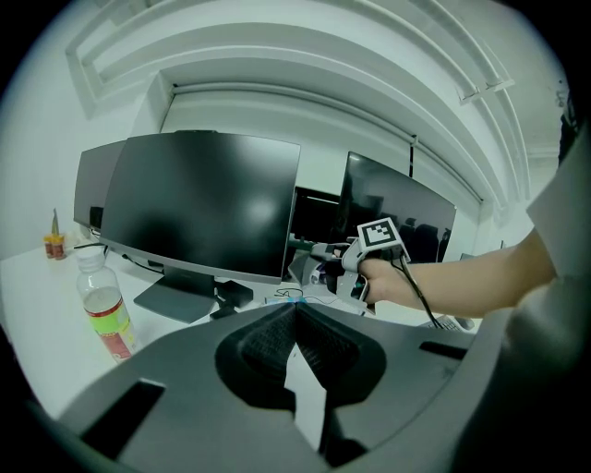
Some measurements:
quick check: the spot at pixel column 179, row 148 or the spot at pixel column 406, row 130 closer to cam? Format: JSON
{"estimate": "spot at pixel column 179, row 148"}

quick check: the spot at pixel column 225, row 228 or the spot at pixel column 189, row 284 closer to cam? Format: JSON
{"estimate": "spot at pixel column 225, row 228"}

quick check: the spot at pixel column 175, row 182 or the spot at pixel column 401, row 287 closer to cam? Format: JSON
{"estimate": "spot at pixel column 401, row 287"}

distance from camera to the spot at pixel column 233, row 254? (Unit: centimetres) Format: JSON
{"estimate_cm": 28.0}

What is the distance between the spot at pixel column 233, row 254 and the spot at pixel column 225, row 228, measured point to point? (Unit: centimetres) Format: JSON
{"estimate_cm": 5.7}

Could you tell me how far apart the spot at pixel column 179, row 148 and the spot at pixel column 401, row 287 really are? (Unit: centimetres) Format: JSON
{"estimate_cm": 54.7}

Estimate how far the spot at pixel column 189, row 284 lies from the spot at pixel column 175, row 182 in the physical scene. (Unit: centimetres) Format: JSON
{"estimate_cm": 30.8}

